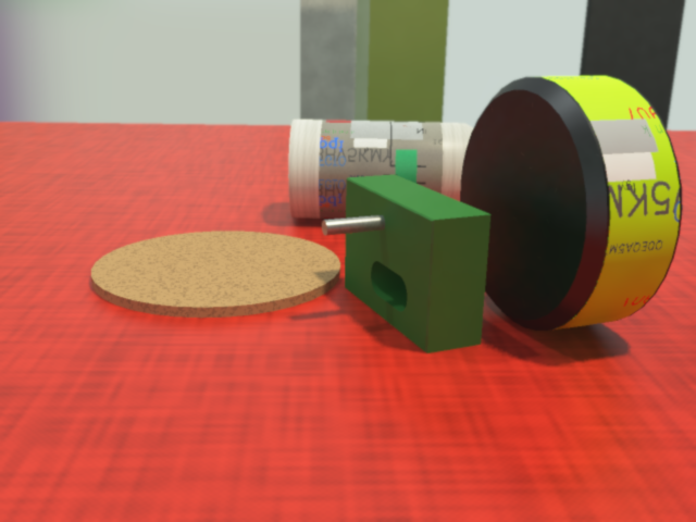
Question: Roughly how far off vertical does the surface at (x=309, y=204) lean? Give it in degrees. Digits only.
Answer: 34

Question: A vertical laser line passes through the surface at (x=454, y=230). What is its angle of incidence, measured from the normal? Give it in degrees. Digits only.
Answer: 90

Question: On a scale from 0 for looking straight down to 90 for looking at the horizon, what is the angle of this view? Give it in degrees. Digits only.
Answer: 72

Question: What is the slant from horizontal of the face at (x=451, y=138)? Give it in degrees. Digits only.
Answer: 37

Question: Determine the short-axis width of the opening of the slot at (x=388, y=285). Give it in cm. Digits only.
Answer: 1.3

